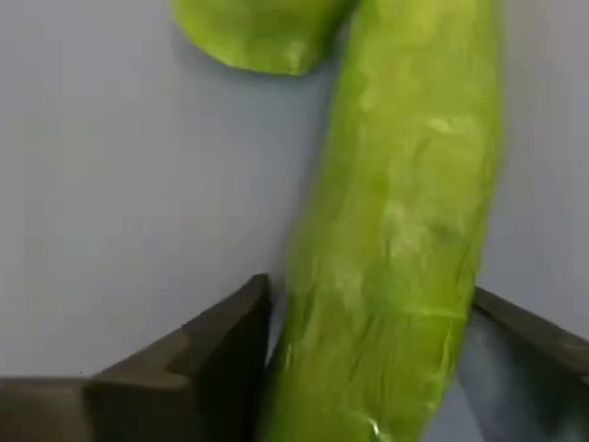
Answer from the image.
What's the range from the camera to the point at (141,37), in centimetres? Answer in JSON.

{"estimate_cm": 12.5}

How far off is the point at (539,281) from whoever took this picture, in centimetres? Answer in JSON.

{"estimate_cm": 11.1}

Which one is more distant from the lens: the point at (7,419) or the point at (19,194)? Answer in JSON.

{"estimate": "point at (19,194)"}

Please tell me whether the point at (457,151) or the point at (151,195) is farther from the camera. Answer in JSON.

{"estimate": "point at (151,195)"}

Can you estimate how far the point at (539,281) is from the point at (457,151), in centimetres? Answer in JSON.

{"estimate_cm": 6.1}

